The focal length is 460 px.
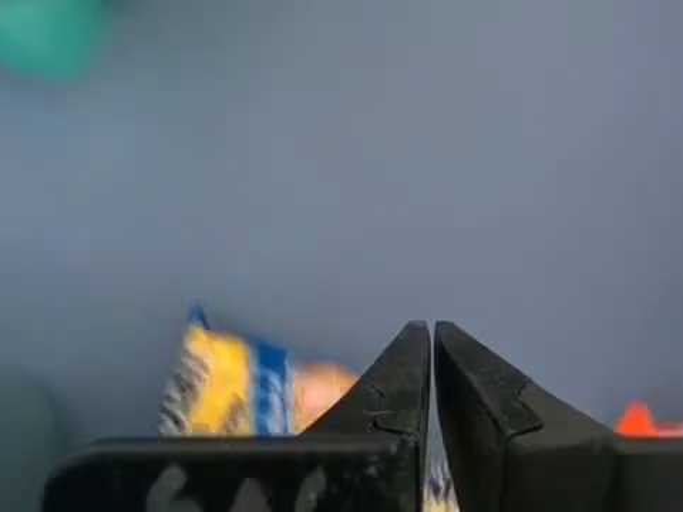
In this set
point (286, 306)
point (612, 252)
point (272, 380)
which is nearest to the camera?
point (272, 380)

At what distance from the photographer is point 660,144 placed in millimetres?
291

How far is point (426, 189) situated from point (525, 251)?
0.07 metres

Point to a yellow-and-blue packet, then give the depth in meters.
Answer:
[232, 387], 0.211 meters

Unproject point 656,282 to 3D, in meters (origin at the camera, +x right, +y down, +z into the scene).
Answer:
(0.203, 0.017, 0.275)

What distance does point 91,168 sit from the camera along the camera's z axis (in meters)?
0.25

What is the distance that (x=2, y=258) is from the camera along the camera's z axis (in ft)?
0.77

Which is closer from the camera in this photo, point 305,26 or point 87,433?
point 87,433

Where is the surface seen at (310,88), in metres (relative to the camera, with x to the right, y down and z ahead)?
(-0.017, -0.095, 0.267)

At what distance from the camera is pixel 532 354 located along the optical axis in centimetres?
25.8

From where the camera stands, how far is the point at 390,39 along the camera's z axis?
27.8 centimetres

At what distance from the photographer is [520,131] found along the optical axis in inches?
11.00

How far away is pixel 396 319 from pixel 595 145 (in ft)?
0.58

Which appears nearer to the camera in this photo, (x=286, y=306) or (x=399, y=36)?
(x=286, y=306)

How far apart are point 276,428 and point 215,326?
0.206 feet

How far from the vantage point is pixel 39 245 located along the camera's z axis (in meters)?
0.24

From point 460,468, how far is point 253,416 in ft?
0.48

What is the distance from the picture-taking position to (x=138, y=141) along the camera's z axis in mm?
250
